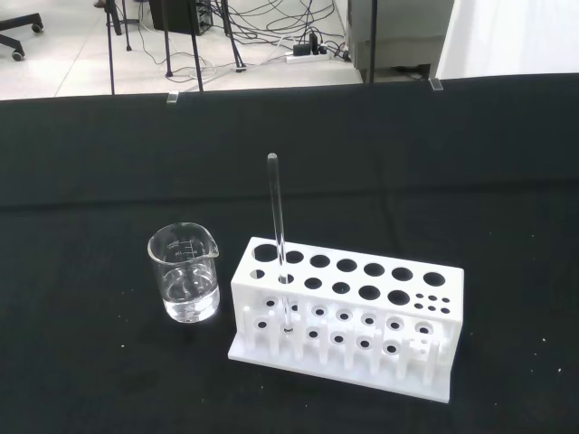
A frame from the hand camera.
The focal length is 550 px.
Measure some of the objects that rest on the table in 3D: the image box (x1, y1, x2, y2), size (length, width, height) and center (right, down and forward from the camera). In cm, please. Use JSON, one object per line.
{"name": "white test tube rack", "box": [229, 238, 463, 402], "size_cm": [22.5, 10.5, 9.0], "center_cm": [5.7, 10.2, 57.7]}
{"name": "glass beaker", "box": [147, 222, 220, 323], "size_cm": [6.8, 6.7, 9.9], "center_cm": [-11.4, 6.5, 62.3]}

